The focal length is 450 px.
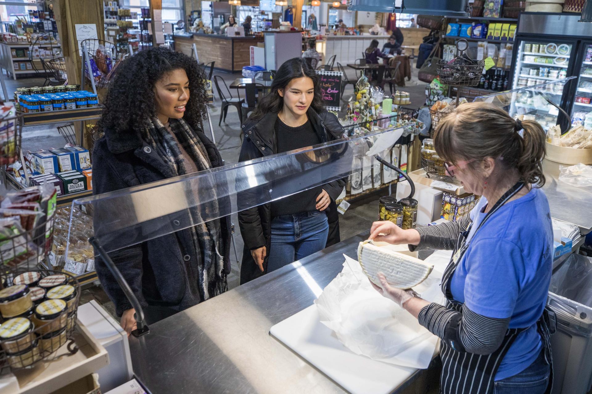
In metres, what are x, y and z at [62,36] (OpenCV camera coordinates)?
(-2.16, -1.49, 4.18)

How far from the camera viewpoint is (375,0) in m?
2.00

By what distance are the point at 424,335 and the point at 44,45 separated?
44.1 feet

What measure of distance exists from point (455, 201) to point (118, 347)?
5.86 feet

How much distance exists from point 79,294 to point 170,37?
54.3 feet

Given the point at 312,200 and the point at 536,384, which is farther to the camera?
the point at 312,200

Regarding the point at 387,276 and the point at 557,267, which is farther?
the point at 557,267

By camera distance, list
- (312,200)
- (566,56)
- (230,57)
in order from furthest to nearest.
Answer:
(230,57) → (566,56) → (312,200)

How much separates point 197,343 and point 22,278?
62cm

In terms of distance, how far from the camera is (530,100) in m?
3.34

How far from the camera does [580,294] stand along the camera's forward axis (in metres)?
2.04

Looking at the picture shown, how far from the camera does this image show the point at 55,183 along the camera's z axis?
319cm

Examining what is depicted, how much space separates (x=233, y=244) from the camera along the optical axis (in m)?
3.54

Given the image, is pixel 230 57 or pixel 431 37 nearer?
pixel 431 37

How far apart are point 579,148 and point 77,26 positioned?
4.27 meters

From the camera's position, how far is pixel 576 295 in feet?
6.68

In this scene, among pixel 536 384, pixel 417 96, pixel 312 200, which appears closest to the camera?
pixel 536 384

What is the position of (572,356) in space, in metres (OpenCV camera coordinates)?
(1.04, 0.60, 1.70)

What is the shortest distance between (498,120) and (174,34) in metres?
18.3

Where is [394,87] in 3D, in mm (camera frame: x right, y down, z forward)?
(2857, -3192, 13070)

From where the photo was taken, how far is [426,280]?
1.70 metres

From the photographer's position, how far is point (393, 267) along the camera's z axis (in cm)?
142

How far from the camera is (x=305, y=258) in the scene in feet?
6.74
